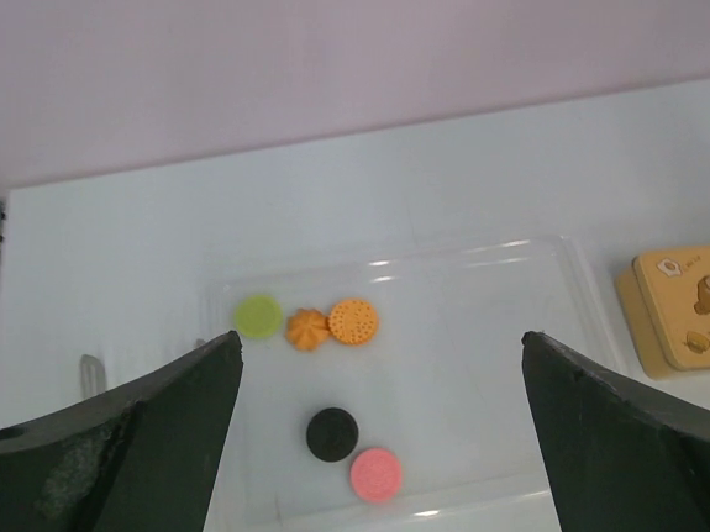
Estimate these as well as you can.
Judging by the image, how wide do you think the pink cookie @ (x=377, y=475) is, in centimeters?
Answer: Maybe 4.3 cm.
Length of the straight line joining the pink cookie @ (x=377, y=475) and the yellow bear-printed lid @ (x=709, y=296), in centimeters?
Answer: Straight line: 34.5 cm.
